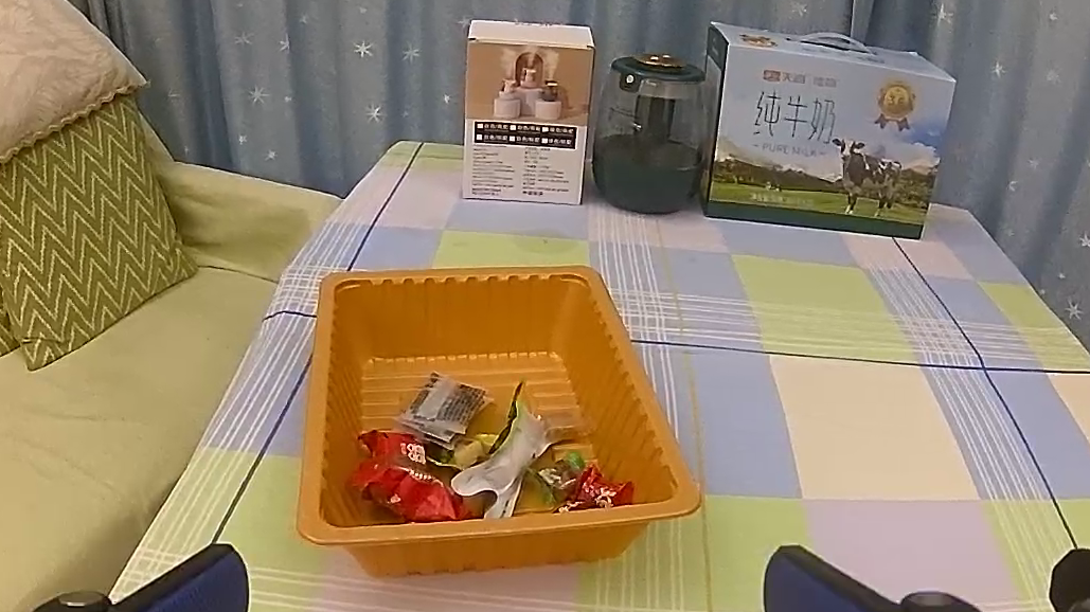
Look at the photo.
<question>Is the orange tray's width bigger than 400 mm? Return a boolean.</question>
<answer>False</answer>
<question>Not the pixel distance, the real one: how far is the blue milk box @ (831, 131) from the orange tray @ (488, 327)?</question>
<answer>471 mm.</answer>
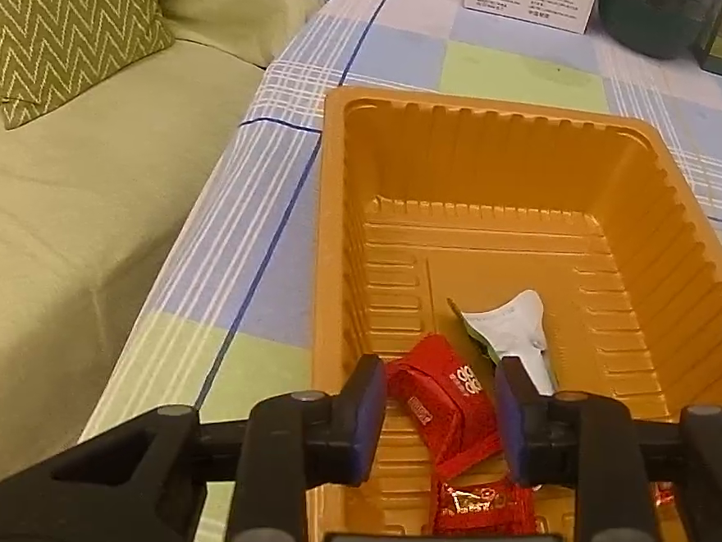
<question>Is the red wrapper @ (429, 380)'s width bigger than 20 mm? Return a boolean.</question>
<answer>True</answer>
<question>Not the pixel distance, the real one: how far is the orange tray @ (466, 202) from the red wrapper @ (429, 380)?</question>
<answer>153 mm.</answer>
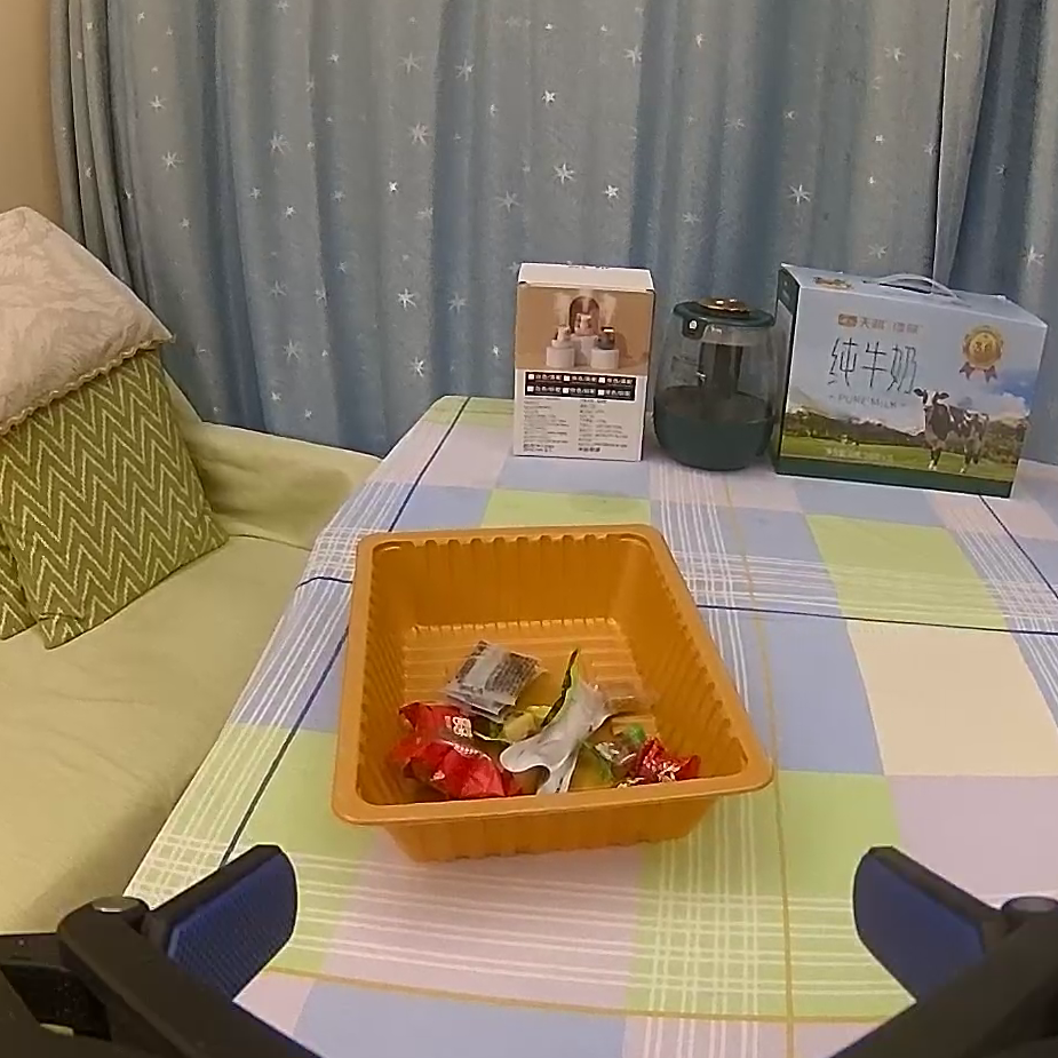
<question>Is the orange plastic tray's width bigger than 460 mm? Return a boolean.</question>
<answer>False</answer>
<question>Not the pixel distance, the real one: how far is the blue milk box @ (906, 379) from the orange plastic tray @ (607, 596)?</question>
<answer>426 mm.</answer>
